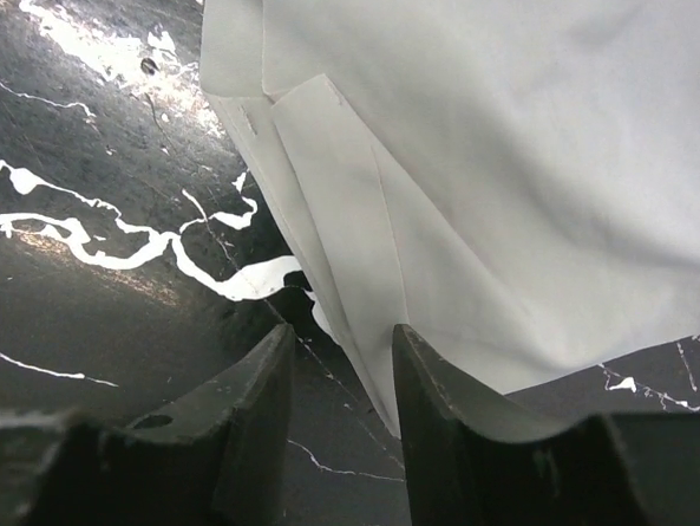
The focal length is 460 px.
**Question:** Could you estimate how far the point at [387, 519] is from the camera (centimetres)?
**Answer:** 18.1 cm.

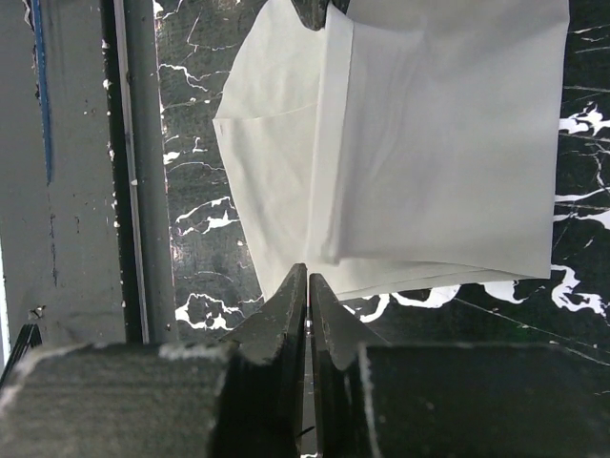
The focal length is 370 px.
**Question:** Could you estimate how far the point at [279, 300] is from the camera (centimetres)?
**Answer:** 10.8 cm.

